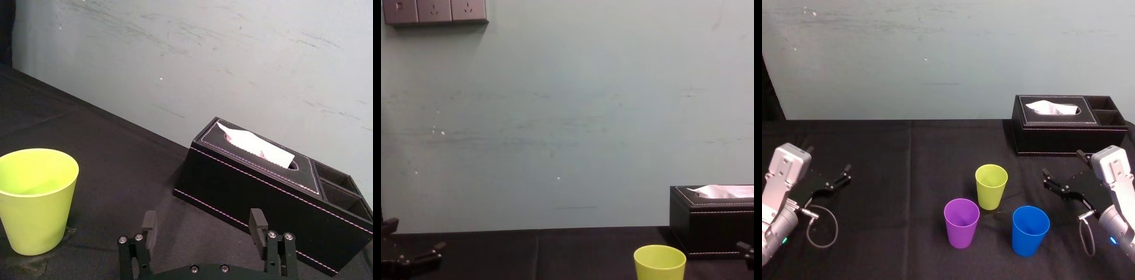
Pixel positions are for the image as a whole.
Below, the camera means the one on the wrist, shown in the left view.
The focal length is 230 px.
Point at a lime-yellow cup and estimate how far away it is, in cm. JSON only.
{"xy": [36, 199], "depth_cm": 16.7}
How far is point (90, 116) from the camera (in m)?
0.460
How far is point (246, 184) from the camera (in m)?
0.290
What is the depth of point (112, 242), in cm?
24.4
